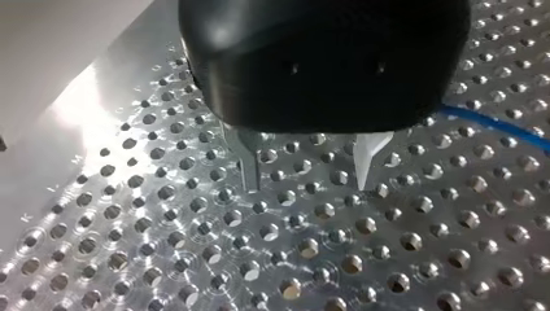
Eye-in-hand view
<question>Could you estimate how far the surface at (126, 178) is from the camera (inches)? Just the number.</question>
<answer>8.5</answer>
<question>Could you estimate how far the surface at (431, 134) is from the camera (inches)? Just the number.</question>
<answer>8.1</answer>
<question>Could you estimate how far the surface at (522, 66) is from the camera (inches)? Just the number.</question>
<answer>8.9</answer>
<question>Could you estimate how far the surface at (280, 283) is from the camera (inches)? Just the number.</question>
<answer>6.8</answer>
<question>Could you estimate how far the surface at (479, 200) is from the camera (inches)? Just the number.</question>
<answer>7.2</answer>
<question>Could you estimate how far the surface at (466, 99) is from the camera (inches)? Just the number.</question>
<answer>8.6</answer>
